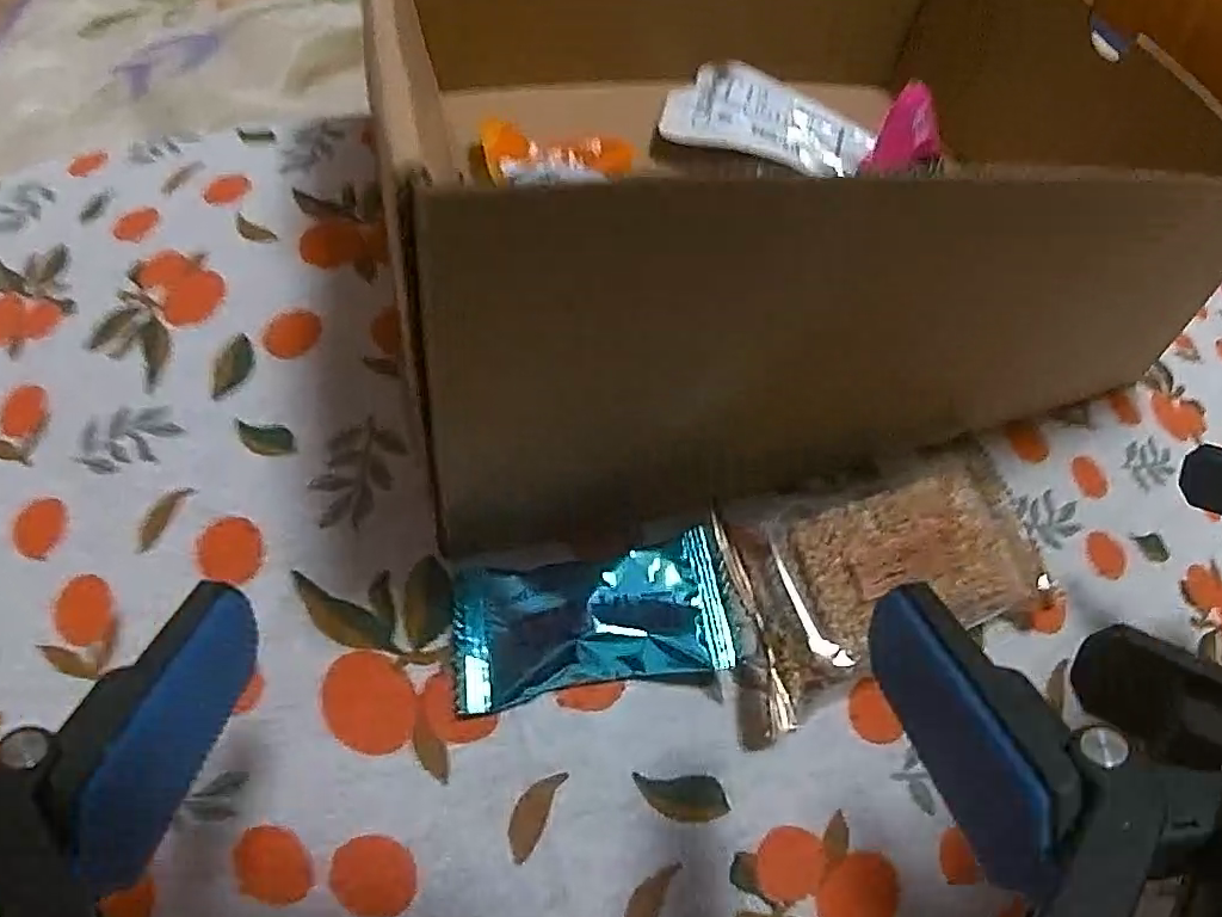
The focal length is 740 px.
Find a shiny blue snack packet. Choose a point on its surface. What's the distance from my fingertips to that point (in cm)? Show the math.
Where the fingertips would meet: at (565, 570), depth ~ 13.1 cm
Shiny blue snack packet: at (649, 611), depth ~ 17.5 cm
Forward = object depth - fingertip depth = 17.5 - 13.1 = 4.4 cm
Right of the fingertips ~ 2.1 cm
Down from the fingertips ~ 2.3 cm
Total distance = sqrt(forward**2 + right**2 + down**2) = sqrt(4.4**2 + 2.1**2 + 2.3**2) = 5.4 cm
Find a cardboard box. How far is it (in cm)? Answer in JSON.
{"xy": [656, 343], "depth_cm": 13.0}
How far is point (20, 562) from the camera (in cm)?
16.9
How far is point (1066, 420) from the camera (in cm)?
24.4
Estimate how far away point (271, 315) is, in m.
0.237
